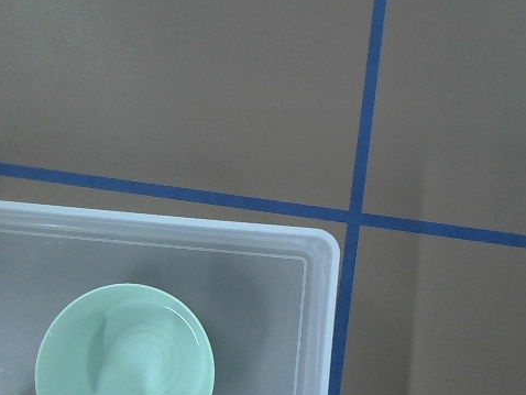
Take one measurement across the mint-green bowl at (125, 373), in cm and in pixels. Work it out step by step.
Real span ≈ 11.8 cm
Edges: (35, 376), (214, 376)
Span in the image = 214 − 35 = 179 px
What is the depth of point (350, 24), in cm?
41.7
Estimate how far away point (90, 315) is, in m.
0.379
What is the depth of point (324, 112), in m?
0.408
